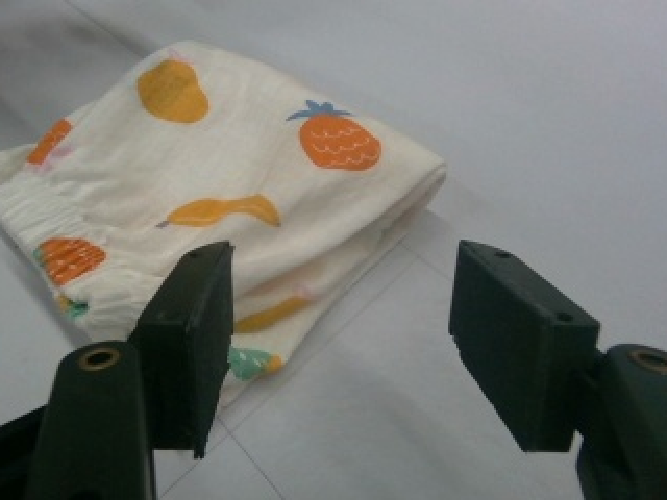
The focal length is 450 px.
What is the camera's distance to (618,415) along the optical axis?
2.42 inches

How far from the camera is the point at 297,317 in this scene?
0.519 feet

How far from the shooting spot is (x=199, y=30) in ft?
0.886

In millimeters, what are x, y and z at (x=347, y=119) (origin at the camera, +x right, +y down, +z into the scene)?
(5, -49, 173)

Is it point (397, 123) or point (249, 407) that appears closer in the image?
point (249, 407)

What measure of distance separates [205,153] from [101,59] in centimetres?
14.0

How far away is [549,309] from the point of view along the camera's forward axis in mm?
73

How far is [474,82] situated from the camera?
0.762 ft

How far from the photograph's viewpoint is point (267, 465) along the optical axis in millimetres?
138

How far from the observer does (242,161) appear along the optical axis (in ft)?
0.575

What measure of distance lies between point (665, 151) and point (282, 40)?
19.7 centimetres

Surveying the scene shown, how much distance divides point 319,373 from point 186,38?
0.722ft

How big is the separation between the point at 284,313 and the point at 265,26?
195 mm

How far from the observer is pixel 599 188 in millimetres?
193

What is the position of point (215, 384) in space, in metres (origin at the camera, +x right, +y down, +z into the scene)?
(-0.021, 0.024, 0.079)

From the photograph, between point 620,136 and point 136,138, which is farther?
point 620,136

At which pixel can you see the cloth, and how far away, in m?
(215, 196), 0.165 m

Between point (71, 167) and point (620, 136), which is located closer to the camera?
point (71, 167)
